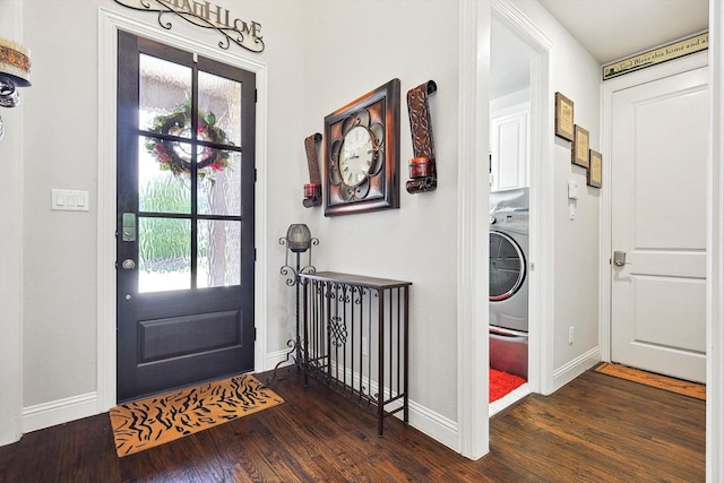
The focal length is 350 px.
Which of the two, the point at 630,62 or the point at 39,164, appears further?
the point at 630,62

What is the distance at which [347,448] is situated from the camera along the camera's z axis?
5.59 feet

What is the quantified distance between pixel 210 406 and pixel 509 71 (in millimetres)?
3443

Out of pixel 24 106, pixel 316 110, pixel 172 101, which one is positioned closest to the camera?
pixel 24 106

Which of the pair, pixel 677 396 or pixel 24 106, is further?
pixel 677 396

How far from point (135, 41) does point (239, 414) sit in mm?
2339

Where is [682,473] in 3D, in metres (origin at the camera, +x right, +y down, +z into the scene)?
(1.40, 1.01, 1.53)

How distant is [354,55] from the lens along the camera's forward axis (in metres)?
2.35

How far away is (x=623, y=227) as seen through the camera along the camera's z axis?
2879 millimetres

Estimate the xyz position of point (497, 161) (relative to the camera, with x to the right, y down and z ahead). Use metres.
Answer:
(1.36, -0.81, 3.50)

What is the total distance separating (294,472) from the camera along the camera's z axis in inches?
60.2

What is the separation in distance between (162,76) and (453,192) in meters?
2.01

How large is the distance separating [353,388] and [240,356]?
0.90 metres

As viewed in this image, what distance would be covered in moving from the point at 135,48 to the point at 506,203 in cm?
289

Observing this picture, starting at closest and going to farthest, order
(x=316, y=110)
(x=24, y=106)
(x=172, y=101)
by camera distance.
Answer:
(x=24, y=106), (x=172, y=101), (x=316, y=110)

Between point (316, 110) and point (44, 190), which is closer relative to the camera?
point (44, 190)

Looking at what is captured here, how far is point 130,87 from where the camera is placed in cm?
214

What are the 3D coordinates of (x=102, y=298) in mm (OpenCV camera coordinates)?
(-1517, 331, 2041)

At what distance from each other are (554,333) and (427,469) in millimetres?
1409

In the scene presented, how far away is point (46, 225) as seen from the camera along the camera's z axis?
74.5 inches

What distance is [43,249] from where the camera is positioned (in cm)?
188

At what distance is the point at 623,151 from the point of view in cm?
288

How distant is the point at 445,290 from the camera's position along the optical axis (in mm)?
1769
